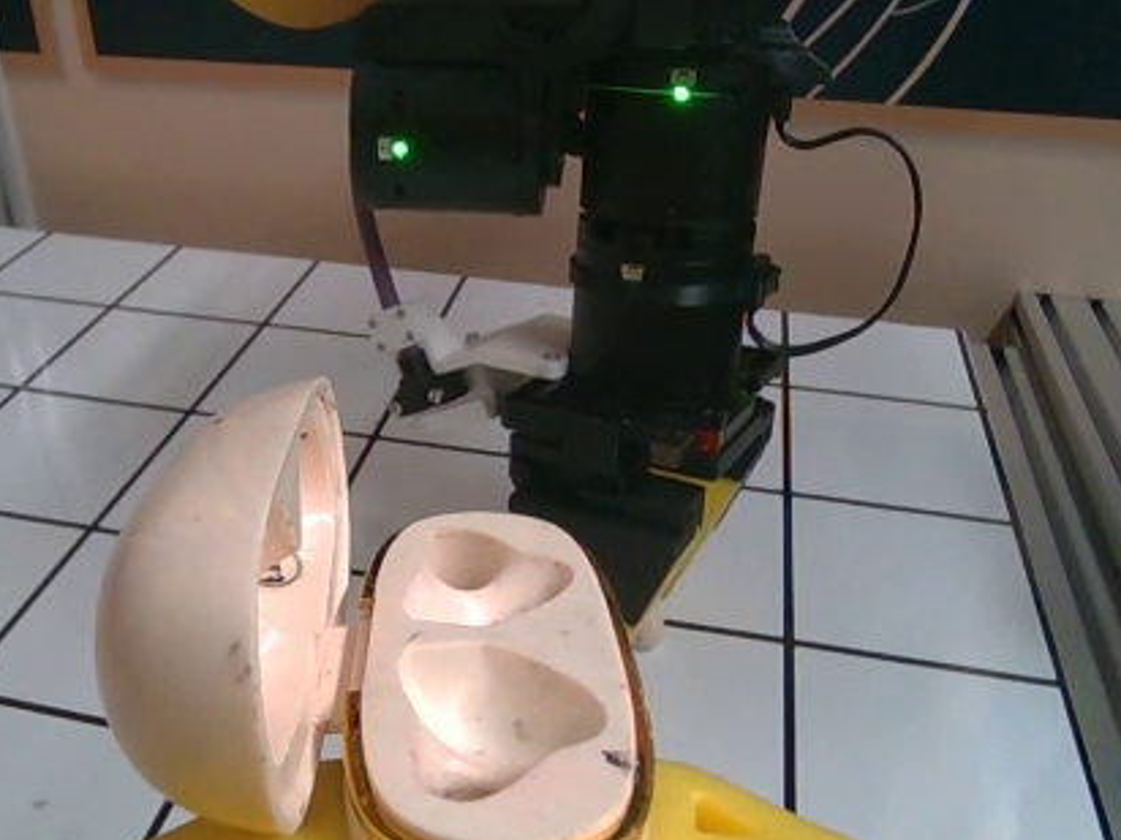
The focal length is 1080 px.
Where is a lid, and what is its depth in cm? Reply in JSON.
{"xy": [224, 637], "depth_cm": 7.0}
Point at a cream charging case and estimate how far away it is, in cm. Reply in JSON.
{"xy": [482, 694], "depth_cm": 8.1}
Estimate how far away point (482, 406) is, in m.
0.388
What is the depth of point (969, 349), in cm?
63.8
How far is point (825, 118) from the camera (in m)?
0.653
